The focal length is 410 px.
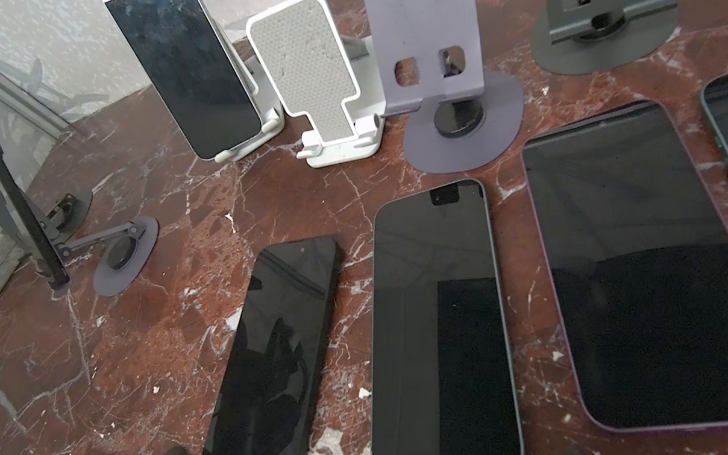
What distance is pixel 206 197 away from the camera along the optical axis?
391 mm

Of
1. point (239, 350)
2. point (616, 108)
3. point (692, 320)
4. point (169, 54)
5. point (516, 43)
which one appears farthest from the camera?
point (169, 54)

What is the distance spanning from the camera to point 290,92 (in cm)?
30.3

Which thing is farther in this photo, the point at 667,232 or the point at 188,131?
the point at 188,131

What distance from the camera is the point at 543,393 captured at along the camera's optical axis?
0.18 m

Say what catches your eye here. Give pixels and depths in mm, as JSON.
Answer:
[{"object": "white stand", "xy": [306, 56], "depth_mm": 280}]

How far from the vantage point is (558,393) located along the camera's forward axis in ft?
0.58

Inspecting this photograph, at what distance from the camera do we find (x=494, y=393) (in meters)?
0.18

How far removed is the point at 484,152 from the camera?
0.848 feet

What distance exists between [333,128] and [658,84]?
0.21 meters

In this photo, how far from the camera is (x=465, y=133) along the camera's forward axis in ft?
0.89

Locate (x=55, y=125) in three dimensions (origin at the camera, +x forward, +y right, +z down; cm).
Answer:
(76.5, -57.2, -17.8)

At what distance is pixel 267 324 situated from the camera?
26.8 centimetres

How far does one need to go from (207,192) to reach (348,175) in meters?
0.16

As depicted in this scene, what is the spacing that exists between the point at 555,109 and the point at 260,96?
0.887 feet

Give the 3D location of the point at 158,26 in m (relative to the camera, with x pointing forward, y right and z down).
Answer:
(0.335, -0.167, -0.152)

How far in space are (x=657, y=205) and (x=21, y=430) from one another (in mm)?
493

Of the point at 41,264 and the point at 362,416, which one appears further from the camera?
the point at 41,264
